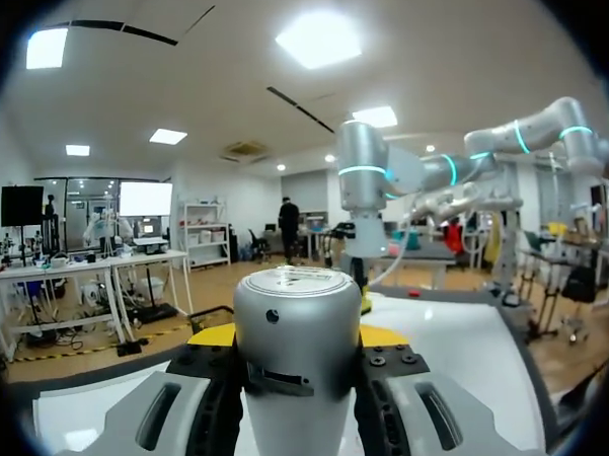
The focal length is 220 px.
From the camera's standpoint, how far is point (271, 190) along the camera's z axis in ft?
20.847

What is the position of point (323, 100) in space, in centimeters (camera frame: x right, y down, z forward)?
(26.5, -173.1, 254.9)

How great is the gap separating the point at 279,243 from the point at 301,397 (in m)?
5.957

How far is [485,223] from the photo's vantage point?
3.642 m

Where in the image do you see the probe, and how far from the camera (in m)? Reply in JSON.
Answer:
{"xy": [297, 328], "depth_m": 0.066}

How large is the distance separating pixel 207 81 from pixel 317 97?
1422 millimetres

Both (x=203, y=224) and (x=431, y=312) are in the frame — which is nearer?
(x=431, y=312)

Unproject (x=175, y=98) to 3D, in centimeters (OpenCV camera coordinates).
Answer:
(-164.3, -168.0, 202.6)

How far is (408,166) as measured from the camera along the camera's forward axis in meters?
0.419

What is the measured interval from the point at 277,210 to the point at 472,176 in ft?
20.250

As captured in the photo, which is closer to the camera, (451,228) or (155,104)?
(155,104)

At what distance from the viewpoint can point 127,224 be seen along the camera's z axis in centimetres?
214.5

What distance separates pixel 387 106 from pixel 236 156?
3447 mm

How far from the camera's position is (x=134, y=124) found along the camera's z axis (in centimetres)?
227.0

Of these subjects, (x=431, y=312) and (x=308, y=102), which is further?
(x=308, y=102)

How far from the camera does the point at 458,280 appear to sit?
2908mm

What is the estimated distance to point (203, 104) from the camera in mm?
2343

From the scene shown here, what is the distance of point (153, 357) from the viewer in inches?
10.88
